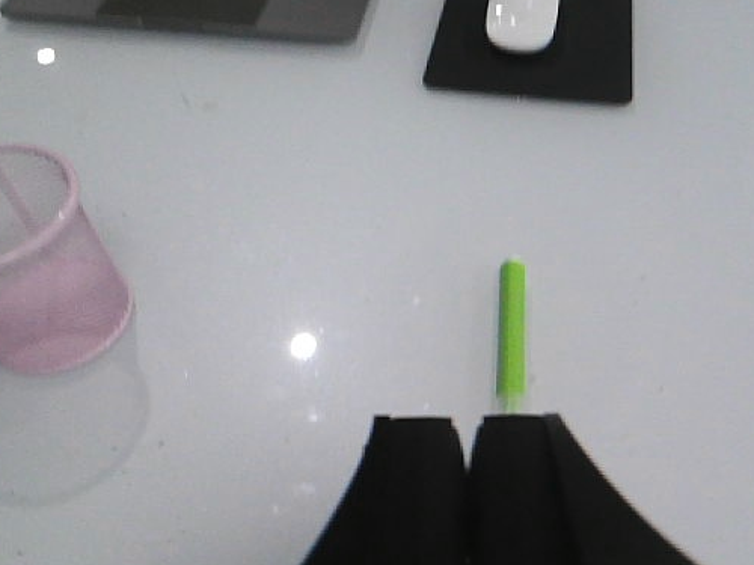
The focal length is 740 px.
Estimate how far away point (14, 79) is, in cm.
57.4
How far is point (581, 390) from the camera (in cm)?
41.1
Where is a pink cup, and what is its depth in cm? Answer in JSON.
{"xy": [53, 293], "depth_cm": 37.5}
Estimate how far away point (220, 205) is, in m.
0.495
